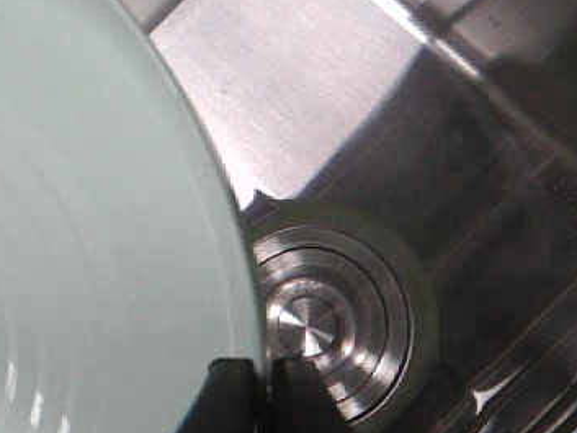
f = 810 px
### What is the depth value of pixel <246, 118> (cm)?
47.0 cm

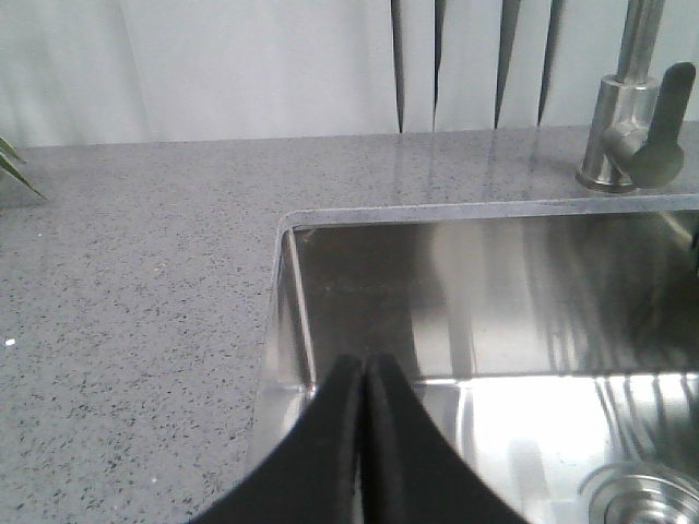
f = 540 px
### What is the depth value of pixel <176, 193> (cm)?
49.4 cm

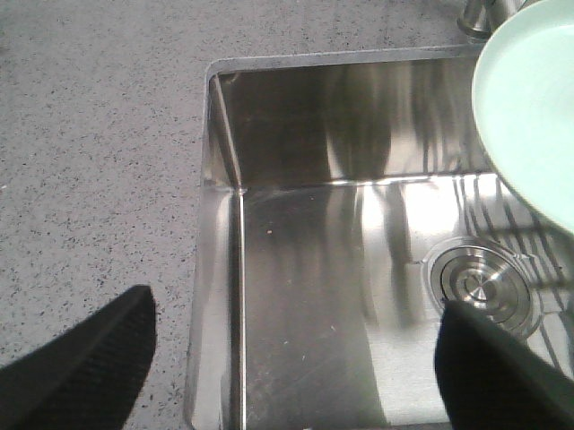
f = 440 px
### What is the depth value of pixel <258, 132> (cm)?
51.6 cm

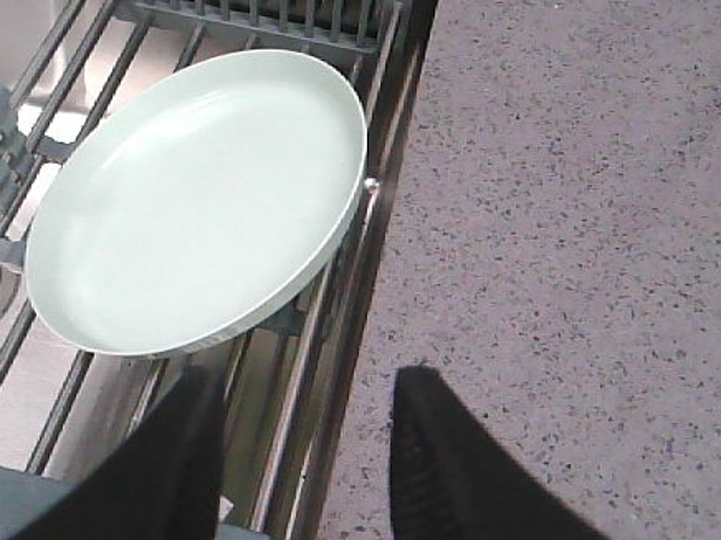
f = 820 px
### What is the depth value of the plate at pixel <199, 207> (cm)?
39.1 cm

